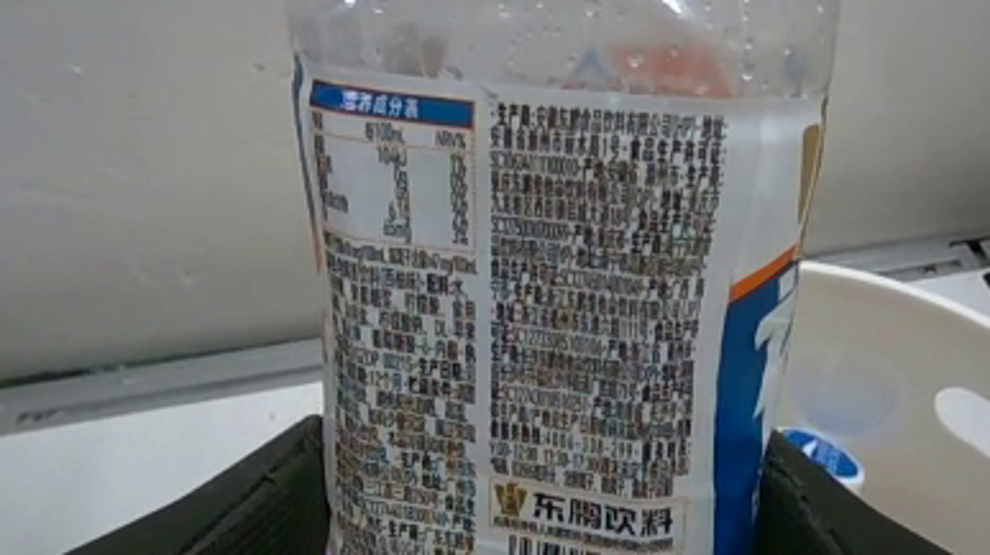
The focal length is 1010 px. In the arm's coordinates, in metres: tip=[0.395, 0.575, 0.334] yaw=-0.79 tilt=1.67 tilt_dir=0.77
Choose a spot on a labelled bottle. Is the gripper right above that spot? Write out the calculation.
Labelled bottle: at (566, 11)
Where the gripper would land: (539, 446)
Offset right in the picture ≈ 0.008 m
Offset up in the picture ≈ 0.001 m
Picture right, in the arm's axes = (cos(yaw), sin(yaw)) = (cos(-0.79), sin(-0.79)) = (0.704, -0.710)
Picture up, in the arm's axes = (-sin(yaw), cos(yaw)) = (0.710, 0.704)
Move = offset right × picture right + offset up × picture up = 0.008 × (0.704, -0.710) + 0.001 × (0.710, 0.704) = (0.006, -0.005) m
Goal = tip + move = (0.395, 0.575) + (0.006, -0.005) = (0.401, 0.570) m
Distance to move = √(0.006² + (-0.005)²) = 0.008 m
Lined up (within 0.02 m)? 0.008 < 0.02, so yes
